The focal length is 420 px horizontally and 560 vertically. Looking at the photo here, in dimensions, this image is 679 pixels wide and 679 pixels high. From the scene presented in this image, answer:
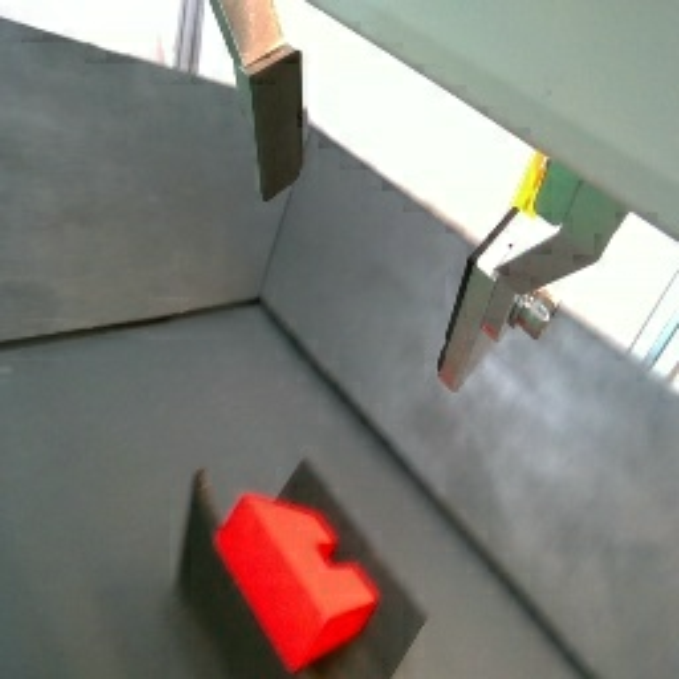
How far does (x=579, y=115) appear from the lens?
2.45 inches

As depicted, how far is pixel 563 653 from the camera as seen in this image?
0.331 metres

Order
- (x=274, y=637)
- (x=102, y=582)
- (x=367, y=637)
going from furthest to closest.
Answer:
(x=367, y=637), (x=102, y=582), (x=274, y=637)

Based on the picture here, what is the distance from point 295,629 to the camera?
0.188 m

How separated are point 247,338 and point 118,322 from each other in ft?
0.438

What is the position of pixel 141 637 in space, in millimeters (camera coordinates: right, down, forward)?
(-108, 126, 234)

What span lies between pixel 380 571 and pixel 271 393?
0.611 feet

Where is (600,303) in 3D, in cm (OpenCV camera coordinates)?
(31.7, -3.4, 48.4)

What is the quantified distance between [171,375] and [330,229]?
0.243m

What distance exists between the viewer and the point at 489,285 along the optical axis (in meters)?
0.104

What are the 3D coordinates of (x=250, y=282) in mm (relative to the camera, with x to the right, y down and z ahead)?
(-99, -55, 510)

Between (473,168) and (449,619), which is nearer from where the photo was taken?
(449,619)

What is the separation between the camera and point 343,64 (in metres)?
0.680

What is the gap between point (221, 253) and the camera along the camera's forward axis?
48.1 cm

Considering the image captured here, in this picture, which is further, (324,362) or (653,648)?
(324,362)

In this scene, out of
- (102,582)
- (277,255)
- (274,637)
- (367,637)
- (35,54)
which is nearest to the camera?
(274,637)

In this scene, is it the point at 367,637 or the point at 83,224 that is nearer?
the point at 367,637

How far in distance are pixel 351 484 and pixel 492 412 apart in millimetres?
149

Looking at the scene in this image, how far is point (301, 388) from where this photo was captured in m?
0.443

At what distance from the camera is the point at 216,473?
1.083ft

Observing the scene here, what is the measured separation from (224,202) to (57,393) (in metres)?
0.242

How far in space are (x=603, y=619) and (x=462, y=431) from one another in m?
0.155

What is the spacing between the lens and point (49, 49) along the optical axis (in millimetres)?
369
